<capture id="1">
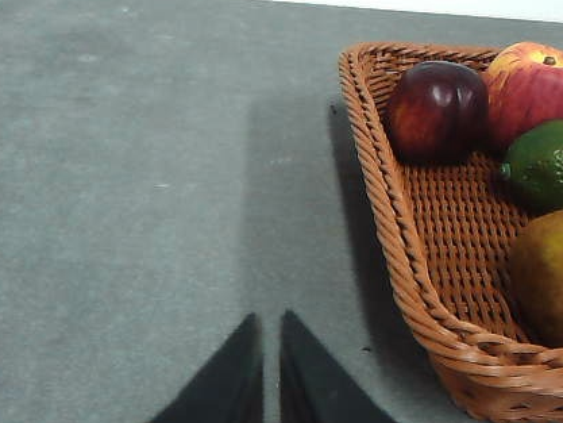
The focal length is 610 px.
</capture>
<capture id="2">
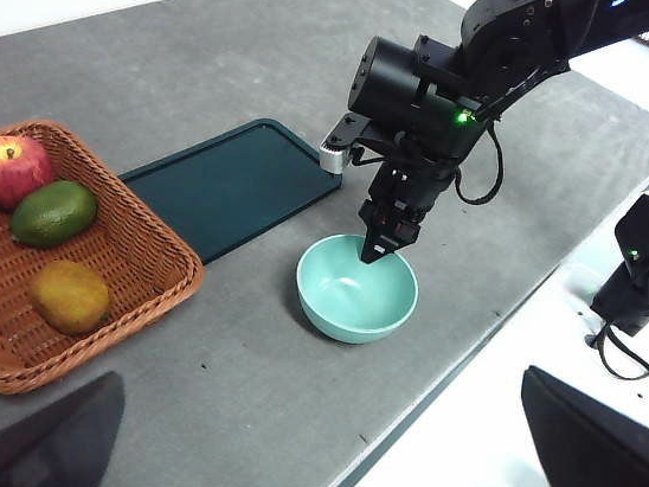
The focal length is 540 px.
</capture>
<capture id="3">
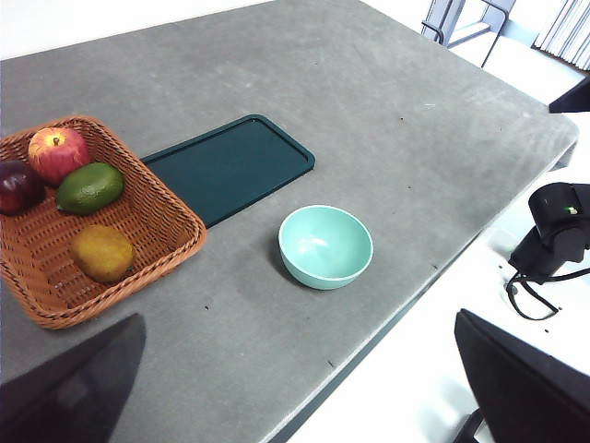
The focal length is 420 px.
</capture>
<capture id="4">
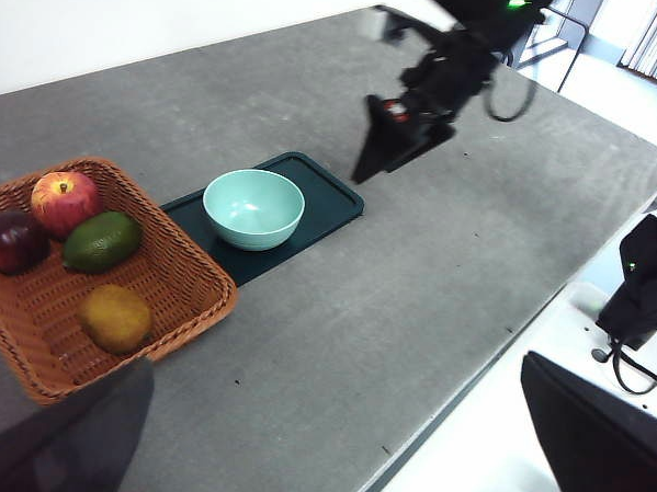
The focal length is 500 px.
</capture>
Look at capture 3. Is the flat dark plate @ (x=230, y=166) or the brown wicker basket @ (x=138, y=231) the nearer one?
brown wicker basket
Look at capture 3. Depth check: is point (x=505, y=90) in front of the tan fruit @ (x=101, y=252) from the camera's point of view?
no
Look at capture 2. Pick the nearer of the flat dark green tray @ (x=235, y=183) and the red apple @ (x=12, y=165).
red apple
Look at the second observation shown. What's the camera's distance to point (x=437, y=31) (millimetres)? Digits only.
1052
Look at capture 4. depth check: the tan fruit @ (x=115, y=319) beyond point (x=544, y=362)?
yes
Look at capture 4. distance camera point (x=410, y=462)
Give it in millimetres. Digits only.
468
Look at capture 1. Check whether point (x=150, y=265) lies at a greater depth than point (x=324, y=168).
no
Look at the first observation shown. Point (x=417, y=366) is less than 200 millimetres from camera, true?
no
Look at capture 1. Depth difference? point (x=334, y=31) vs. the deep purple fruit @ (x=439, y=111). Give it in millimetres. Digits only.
267
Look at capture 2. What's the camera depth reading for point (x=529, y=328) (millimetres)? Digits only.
589
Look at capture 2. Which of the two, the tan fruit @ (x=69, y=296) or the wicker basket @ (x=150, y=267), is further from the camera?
wicker basket
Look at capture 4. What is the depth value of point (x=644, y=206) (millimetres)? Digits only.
817
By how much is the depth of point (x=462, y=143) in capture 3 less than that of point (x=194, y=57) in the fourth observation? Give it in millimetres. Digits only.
142
